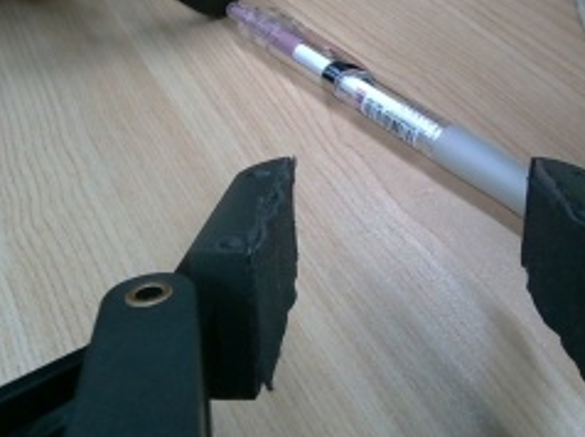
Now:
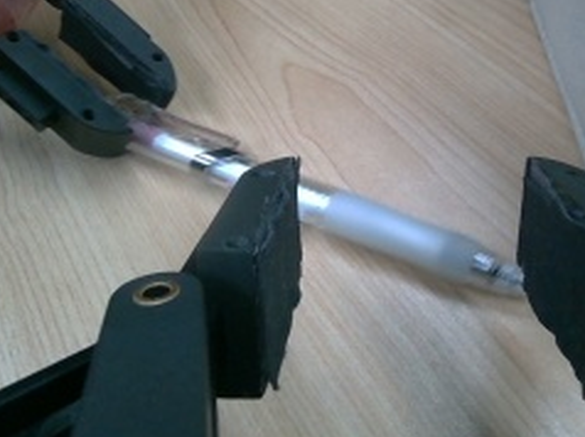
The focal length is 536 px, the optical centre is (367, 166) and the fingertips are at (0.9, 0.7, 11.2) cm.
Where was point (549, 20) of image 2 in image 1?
out of view
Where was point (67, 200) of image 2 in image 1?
[96, 209]
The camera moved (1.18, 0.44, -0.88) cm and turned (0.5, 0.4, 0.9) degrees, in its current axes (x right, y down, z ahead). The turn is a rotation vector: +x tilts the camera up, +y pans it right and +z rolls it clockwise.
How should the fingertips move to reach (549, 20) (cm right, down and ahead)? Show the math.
In image 1: out of view, so can't triangulate
Depth ≈ 17.0 cm
Right of the camera = (x - centre x) × depth / focal length = (549 - 367) × 17.0 / 536 = 5.8 cm
Down from the camera = (y - centre y) × depth / focal length = (20 - 166) × 17.0 / 536 = -4.6 cm
Offset = (right, down, depth) - fingertips = (5.8, -4.6, 17.0) - (0.9, 0.7, 11.2) = (4.9, -5.3, 5.8) cm
Between the fingers? no
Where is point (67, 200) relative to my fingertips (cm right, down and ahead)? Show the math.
In image 1: (96, 209)
Lens distortion: small
Without the rotation = (96, 209) rotated by (-0.5, -0.4, -0.9) degrees = (92, 218)
Parallax in x = 92 - 67 = 25 px
Pixels from centre = 92 - 367 = -275 px
Depth = (focal length × move right - pixels from centre × move ahead) / parallax = (536 × 1.18 - (-275) × (-0.88)) / 25 = (632.48 - 242) / 25 = 390.48 / 25 = 15.6 cm
Right of the camera = (x - centre x) × depth / focal length = (67 - 367) × 15.6 / 536 = -8.7 cm
Down from the camera = (y - centre y) × depth / focal length = (200 - 166) × 15.6 / 536 = 1.0 cm
Offset = (right, down, depth) - fingertips = (-8.7, 1.0, 15.6) - (0.9, 0.7, 11.2) = (-9.6, 0.3, 4.4) cm
Between the fingers? no
